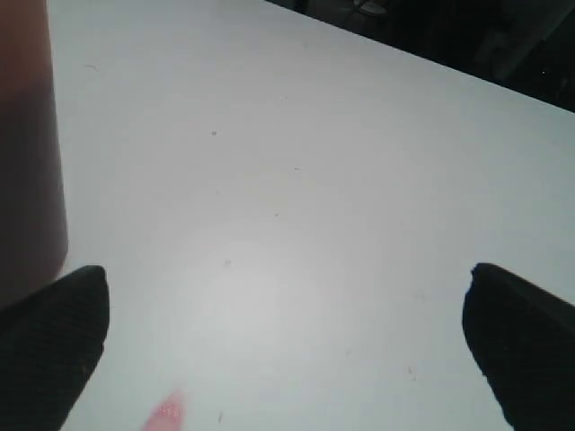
**So how far away from us is the blurred red-brown strip near (28,136) in this picture?**
about 5.3 in

**I'm trying to tell which is farther from the camera, the surface at (160,294) or the surface at (410,39).**
the surface at (410,39)

**Could you estimate how far the surface at (552,224) is from the camera?**
about 12.4 in

**Assess if the surface at (168,266) is at a larger distance from the camera than the surface at (334,121). Answer yes or no.**
no

**Hey, which is nearer the camera, the surface at (45,274) or the surface at (383,320)?**
the surface at (45,274)

